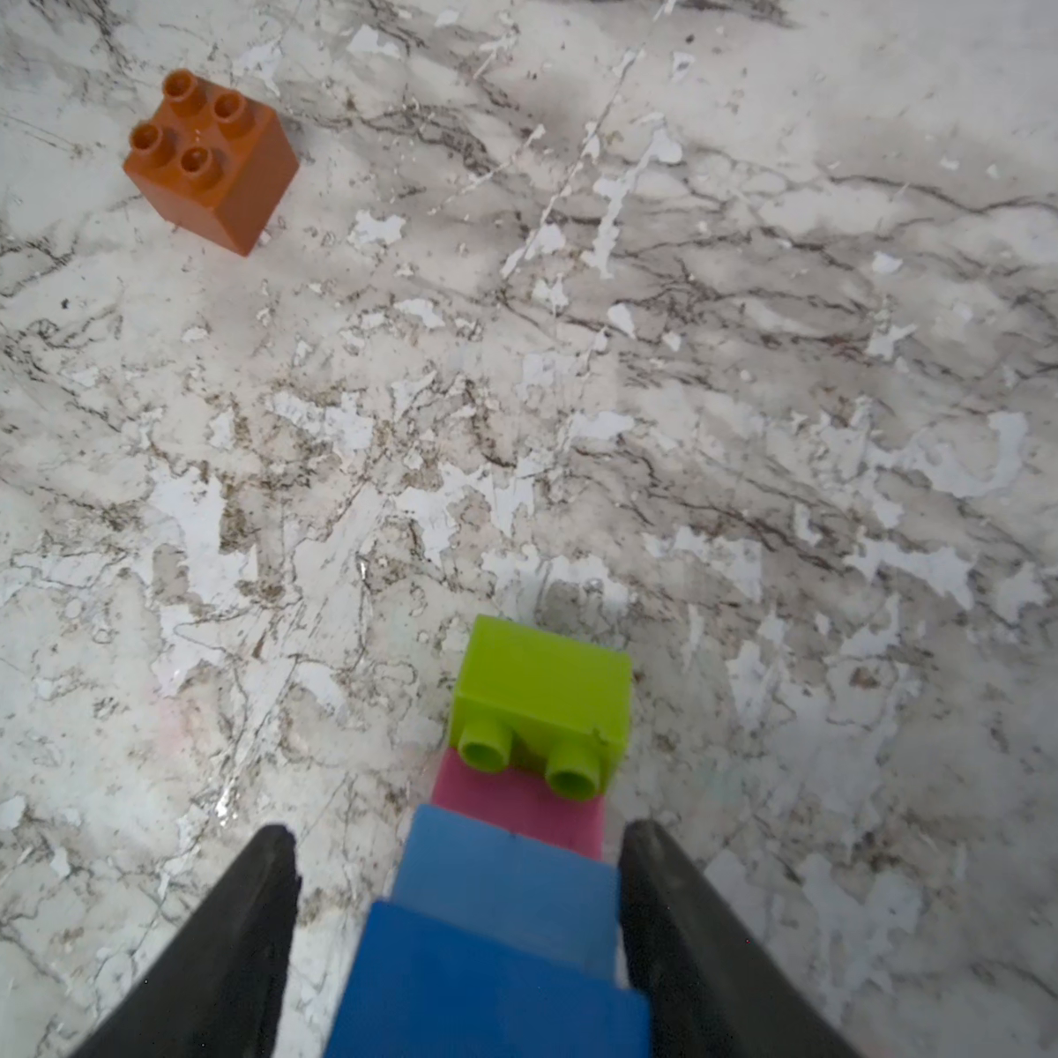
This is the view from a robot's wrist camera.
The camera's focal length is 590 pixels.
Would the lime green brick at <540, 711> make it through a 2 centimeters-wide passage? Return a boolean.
false

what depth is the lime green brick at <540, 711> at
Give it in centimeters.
10.6 centimeters

